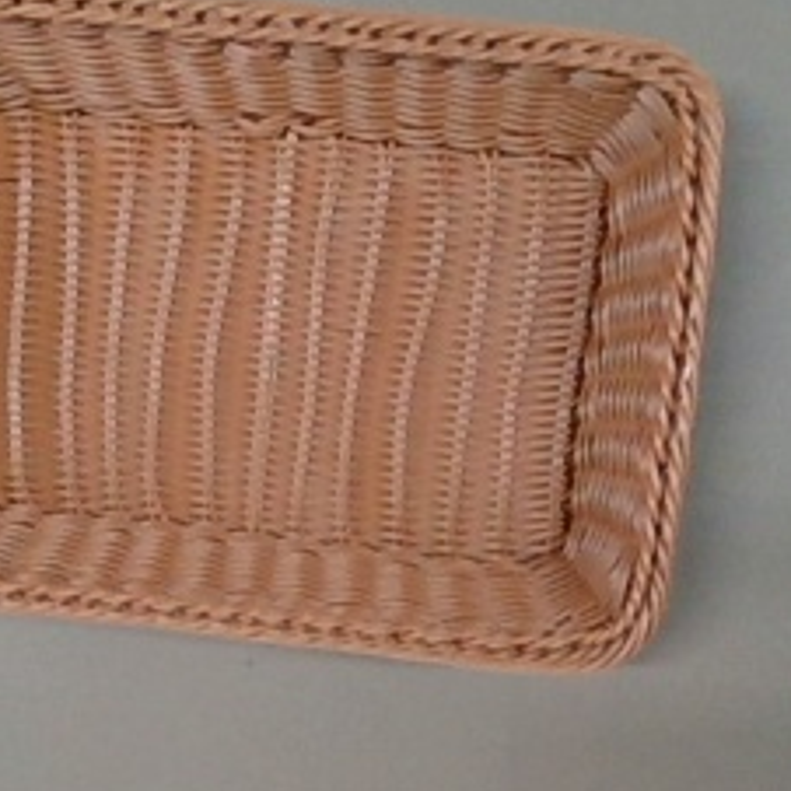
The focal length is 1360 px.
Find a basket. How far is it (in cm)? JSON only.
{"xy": [267, 323], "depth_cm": 58.8}
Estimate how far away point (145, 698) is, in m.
0.615
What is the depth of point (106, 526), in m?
0.602
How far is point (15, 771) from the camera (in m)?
0.623
